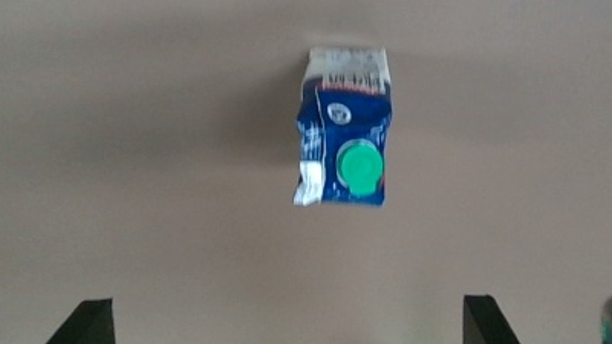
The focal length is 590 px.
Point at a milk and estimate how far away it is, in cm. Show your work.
Position in the image: (343, 142)
Opposite edges: (297, 124), (388, 129)
Apparent size = √((388 − 297)² + (129 − 124)²) = 91 px
Real size ≈ 6.5 cm
Depth = focal length × real size / apparent size = 590 × 6.5 / 91 = 42.1 cm
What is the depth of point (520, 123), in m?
0.612
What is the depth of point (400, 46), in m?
0.591
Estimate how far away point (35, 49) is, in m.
0.595
